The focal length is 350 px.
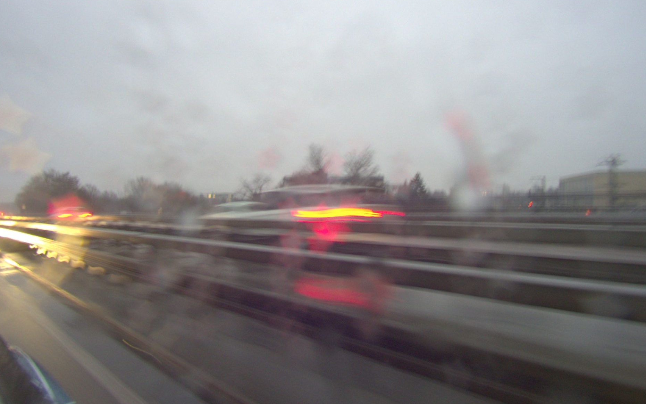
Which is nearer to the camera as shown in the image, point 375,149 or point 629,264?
point 629,264

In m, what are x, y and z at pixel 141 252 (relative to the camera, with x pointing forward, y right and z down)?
(8.57, -4.55, 1.22)

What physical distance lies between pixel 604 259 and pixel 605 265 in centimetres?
6

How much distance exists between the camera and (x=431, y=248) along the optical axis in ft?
13.8

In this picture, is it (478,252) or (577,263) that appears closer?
(577,263)

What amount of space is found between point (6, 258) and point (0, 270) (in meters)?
2.28

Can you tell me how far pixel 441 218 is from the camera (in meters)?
3.68

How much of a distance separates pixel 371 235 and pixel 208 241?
3772 millimetres

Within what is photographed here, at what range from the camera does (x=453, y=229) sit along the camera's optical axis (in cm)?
358

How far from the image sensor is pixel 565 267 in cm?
332

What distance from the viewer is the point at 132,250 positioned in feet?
29.7

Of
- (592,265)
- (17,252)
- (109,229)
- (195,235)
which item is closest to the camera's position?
(592,265)

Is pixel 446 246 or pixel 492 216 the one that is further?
pixel 446 246

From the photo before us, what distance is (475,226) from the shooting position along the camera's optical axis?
3.44m

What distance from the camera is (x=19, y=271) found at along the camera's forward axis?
25.6 ft

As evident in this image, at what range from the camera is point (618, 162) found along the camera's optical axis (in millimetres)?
47734

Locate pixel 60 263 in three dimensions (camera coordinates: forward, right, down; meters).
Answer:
(8.39, -6.50, 1.47)

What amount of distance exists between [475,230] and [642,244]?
1.20 m

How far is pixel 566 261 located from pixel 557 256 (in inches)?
3.4

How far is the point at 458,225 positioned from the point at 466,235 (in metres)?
0.14

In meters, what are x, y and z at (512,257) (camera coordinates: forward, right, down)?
(3.40, 1.84, 0.52)

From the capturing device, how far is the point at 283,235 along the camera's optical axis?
8.23 m

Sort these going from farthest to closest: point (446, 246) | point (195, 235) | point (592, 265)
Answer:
point (195, 235) → point (446, 246) → point (592, 265)
